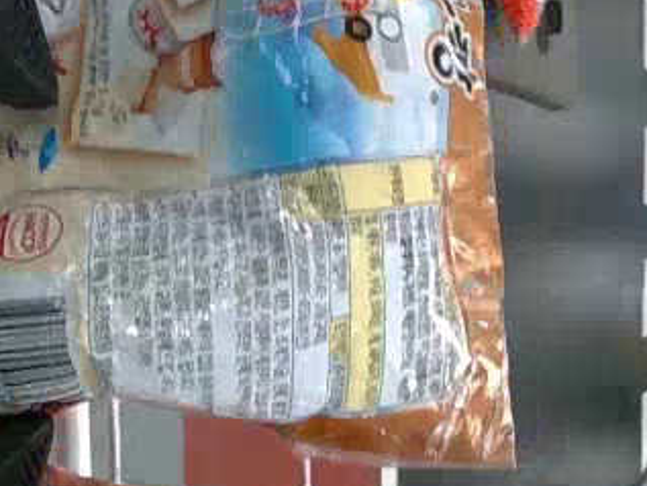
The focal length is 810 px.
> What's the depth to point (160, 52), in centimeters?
Estimated at 15.0 centimeters.
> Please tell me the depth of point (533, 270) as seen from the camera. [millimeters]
Around 3501 millimeters.
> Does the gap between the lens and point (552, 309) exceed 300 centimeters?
yes
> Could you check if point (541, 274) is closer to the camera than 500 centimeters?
yes
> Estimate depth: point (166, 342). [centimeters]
Close to 13.9 centimeters.
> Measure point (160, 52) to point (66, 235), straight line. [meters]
Looks like 0.038 meters.
